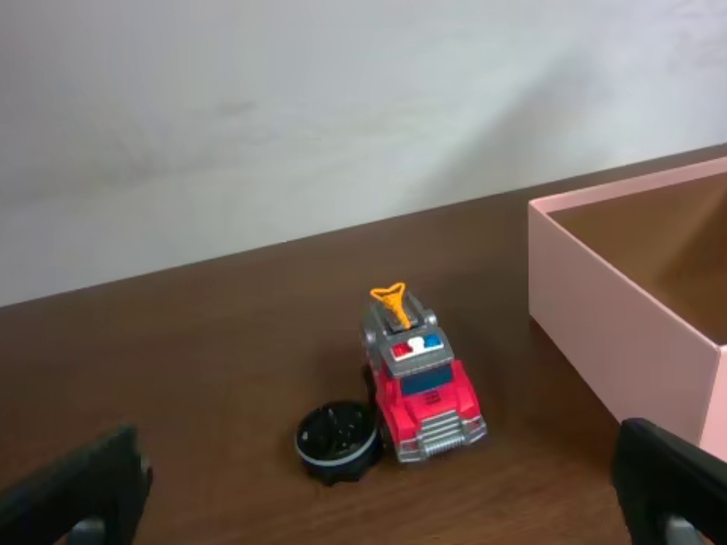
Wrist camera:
<question>How far apart sideways are the gripper tips and the red toy truck, and in what direction?
A. 1 inch left B. 1 inch right</question>
<answer>B</answer>
<question>Depth estimate for the red toy truck, please.
A. 8 inches B. 11 inches C. 4 inches D. 5 inches</question>
<answer>B</answer>
